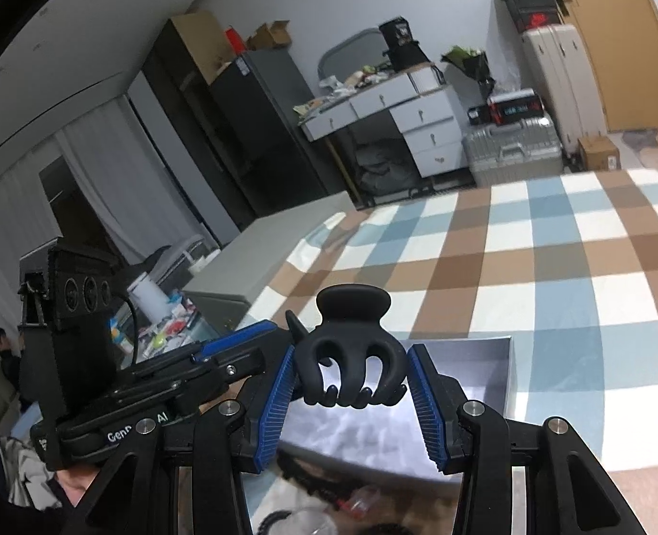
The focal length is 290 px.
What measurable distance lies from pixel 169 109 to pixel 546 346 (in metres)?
3.224

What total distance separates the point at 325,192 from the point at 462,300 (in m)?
1.888

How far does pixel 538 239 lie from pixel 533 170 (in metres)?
1.075

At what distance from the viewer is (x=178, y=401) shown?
10.1 cm

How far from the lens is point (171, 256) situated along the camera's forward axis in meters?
1.767

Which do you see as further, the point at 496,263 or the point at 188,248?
the point at 188,248

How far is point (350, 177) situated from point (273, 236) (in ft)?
5.067

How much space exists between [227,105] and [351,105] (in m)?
1.033

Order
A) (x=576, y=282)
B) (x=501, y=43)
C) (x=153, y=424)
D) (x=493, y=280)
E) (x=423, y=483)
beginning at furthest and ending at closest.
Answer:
(x=501, y=43) > (x=493, y=280) > (x=576, y=282) > (x=423, y=483) > (x=153, y=424)

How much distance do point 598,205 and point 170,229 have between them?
3608 mm

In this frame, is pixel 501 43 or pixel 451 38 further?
pixel 451 38

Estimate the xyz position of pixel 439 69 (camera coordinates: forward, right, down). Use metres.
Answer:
(1.361, 0.622, -1.176)

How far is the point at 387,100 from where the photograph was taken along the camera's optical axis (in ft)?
4.688

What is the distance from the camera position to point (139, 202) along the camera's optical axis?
2801 millimetres

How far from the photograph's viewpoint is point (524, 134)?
983mm

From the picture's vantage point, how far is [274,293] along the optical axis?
507 millimetres

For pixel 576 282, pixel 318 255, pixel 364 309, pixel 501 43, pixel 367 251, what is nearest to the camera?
pixel 364 309

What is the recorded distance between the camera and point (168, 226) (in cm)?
306.4

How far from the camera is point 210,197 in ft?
9.370

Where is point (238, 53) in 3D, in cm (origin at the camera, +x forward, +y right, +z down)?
(183.1, -77.0, -171.4)

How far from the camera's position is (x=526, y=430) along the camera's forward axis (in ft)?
0.194

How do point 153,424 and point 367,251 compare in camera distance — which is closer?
point 153,424

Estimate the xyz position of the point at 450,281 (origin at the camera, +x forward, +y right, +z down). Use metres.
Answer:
(0.323, 0.141, 0.016)
